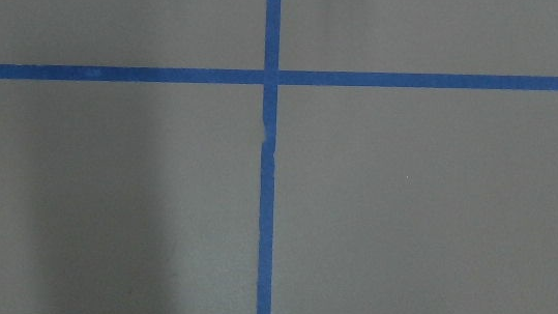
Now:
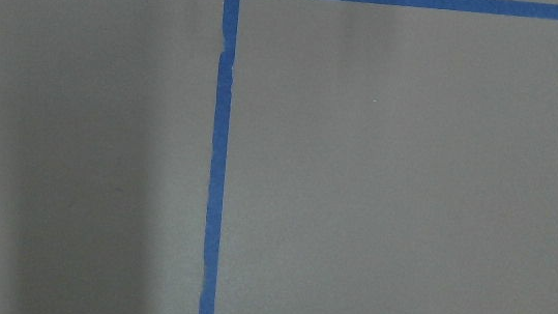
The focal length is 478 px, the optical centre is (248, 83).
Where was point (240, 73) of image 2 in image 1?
[282, 159]
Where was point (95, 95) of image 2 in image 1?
[148, 189]
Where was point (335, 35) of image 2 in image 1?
[368, 119]
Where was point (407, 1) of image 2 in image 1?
[432, 83]
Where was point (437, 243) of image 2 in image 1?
[472, 304]
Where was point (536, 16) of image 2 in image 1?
[552, 88]
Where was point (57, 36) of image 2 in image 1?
[110, 137]
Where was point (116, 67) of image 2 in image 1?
[166, 162]
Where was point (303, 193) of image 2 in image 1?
[346, 267]
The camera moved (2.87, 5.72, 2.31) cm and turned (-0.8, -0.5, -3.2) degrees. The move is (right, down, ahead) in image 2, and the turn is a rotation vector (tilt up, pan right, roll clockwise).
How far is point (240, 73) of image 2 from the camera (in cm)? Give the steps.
Match in image 1: (282, 159)
Lens distortion: small
Corrected for the turn = (282, 159) rotated by (0.8, 0.5, 3.2) degrees = (282, 154)
Disparity in y = 154 - 73 = 81 px
Pixels from centre = 154 - 83 = 71 px
Depth = (focal length × move down - pixels from centre × move ahead) / disparity = (478 × 5.72 - 71 × 2.31) / 81 = (2734.16 - 164.01) / 81 = 2570.15 / 81 = 31.7 cm
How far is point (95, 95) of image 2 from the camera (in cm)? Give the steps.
Match in image 1: (148, 189)
Lens distortion: small
Corrected for the turn = (148, 189) rotated by (0.8, 0.5, 3.2) degrees = (147, 176)
Disparity in y = 176 - 95 = 81 px
Pixels from centre = 176 - 83 = 93 px
Depth = (focal length × move down - pixels from centre × move ahead) / disparity = (478 × 5.72 - 93 × 2.31) / 81 = (2734.16 - 214.83) / 81 = 2519.33 / 81 = 31.1 cm
